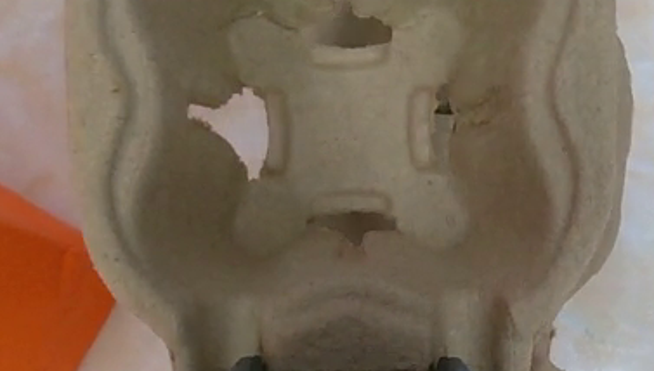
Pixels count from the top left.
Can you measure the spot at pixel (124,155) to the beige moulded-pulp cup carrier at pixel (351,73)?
Approximately 2.5 inches.

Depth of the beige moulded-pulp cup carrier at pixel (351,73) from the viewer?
7.5 inches, roughly.

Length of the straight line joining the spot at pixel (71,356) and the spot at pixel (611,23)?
Roughly 9.1 inches.

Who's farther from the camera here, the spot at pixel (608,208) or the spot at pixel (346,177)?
My answer is the spot at pixel (346,177).

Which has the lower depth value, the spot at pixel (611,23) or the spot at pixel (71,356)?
It's the spot at pixel (611,23).

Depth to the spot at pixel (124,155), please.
Roughly 5.9 inches.

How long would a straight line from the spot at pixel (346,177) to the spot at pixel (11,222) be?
My estimate is 4.0 inches.

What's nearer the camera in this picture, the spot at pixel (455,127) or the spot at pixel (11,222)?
The spot at pixel (455,127) is closer.

